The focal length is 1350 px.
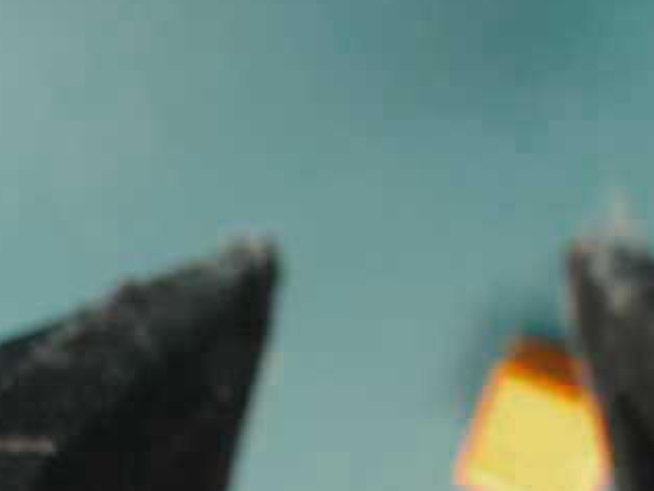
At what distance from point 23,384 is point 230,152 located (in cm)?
19.6

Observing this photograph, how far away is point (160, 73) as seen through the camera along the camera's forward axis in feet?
0.98

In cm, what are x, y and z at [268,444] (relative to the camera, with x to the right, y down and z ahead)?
(-1.3, 4.5, 31.1)

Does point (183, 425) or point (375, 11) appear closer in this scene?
point (183, 425)

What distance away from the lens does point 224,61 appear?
292 mm

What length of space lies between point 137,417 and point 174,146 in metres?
0.19

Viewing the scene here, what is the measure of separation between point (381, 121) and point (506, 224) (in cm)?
3.4

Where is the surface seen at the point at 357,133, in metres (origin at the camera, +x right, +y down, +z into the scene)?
(0.006, -0.024, 0.287)

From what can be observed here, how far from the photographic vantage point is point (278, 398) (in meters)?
0.31

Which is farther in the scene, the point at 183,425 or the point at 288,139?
the point at 288,139

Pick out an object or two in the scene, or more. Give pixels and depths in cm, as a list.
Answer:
- tiny block (532, 438): 27.9 cm

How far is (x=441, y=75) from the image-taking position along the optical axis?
28.0cm

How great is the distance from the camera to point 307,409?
306 millimetres

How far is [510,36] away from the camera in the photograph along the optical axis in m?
0.28

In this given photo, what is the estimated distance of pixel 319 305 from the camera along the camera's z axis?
0.30 m

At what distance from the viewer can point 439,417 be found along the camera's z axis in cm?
29.7
